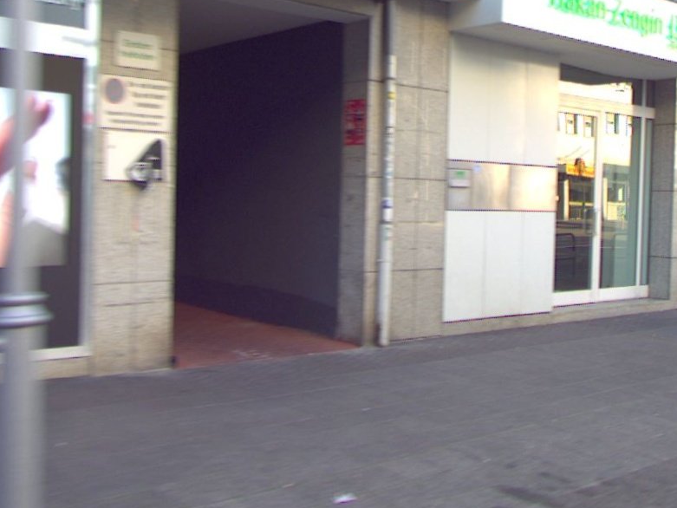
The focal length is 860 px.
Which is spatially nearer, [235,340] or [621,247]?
[235,340]

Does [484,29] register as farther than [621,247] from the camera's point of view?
No

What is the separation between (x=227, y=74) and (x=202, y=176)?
1.25 m

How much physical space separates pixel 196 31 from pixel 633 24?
4.80m

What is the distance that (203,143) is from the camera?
10.3 metres

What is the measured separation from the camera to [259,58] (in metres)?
9.31

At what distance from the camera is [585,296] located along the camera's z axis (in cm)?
1078

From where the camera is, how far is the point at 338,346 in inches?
314

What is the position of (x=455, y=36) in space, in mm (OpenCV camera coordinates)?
(1191, -2119, 8617)

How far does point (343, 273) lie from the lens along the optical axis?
8.32 m

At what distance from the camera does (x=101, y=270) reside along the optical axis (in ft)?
21.0

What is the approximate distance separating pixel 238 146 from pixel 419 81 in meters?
2.39

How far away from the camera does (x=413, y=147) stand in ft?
27.4

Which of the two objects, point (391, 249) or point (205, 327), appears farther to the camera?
point (205, 327)

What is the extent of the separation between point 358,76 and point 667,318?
5030mm

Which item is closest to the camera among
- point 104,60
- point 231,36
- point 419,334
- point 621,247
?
point 104,60

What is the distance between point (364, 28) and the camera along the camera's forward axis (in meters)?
7.99

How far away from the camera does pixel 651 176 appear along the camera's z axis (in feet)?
38.3

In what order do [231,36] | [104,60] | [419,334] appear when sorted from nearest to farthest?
[104,60] → [419,334] → [231,36]

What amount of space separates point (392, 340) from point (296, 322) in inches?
43.2

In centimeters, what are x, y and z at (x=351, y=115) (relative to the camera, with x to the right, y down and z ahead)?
(13, -127, 816)

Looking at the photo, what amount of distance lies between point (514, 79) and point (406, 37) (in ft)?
5.37

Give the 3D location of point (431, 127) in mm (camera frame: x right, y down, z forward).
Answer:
(927, -1205, 8505)
